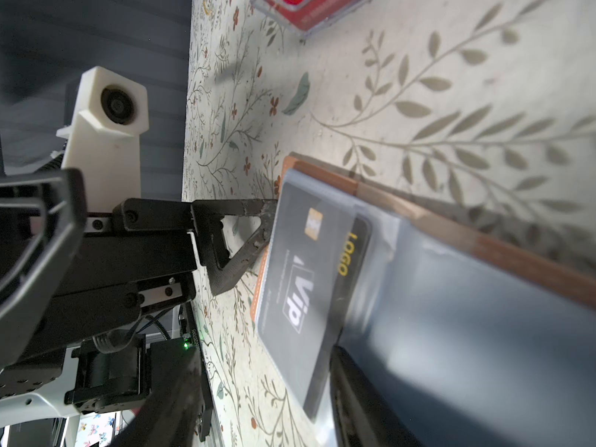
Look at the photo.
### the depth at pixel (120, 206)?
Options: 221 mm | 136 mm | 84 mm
136 mm

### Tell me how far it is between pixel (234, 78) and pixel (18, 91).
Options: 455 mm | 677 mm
455 mm

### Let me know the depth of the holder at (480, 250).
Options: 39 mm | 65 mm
65 mm

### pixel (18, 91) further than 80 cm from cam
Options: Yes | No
No

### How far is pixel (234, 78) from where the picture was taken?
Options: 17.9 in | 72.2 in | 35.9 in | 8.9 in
8.9 in

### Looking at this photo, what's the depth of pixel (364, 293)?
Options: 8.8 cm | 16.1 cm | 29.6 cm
8.8 cm

